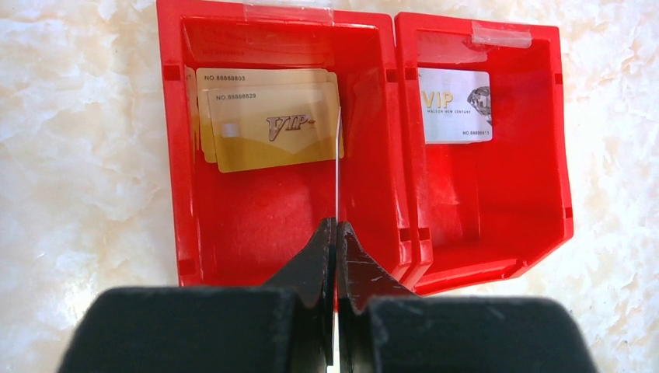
the red tray at 488,194 estimated length: 17.8 centimeters
the gold card at 275,120 aperture needed: 5.3 centimeters
the red tray at 488,194 or the gold card at 275,120 in front: the gold card
the gold card at 275,120 real-world length: 8.3 centimeters
